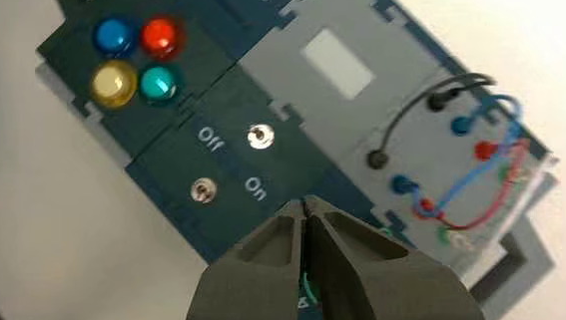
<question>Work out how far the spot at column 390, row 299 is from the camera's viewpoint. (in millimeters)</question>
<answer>I'd say 75 mm.</answer>
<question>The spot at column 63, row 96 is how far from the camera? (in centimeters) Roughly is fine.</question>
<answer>Approximately 30 cm.</answer>
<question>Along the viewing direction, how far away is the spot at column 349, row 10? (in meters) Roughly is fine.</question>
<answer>0.29 m from the camera.</answer>
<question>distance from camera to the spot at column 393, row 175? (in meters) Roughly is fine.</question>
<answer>The spot at column 393, row 175 sits about 0.29 m away.</answer>
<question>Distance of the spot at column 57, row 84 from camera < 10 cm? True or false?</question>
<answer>false</answer>
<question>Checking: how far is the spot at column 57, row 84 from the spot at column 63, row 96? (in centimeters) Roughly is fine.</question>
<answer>Straight line: 1 cm.</answer>
